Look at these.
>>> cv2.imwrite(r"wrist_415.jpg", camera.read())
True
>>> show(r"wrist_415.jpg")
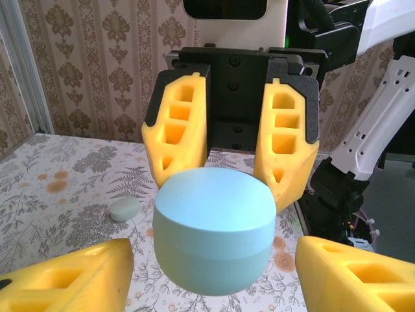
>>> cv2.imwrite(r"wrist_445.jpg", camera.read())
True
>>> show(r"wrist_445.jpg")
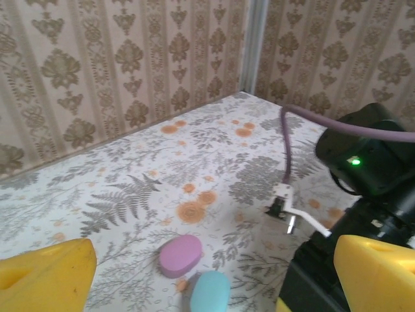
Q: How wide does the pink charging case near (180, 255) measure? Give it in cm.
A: 5.9 centimeters
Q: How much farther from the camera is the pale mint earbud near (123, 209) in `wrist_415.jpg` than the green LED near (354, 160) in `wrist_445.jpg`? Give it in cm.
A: 27.2 centimeters
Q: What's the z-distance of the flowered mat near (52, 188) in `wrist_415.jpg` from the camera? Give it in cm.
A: 54.4 centimeters
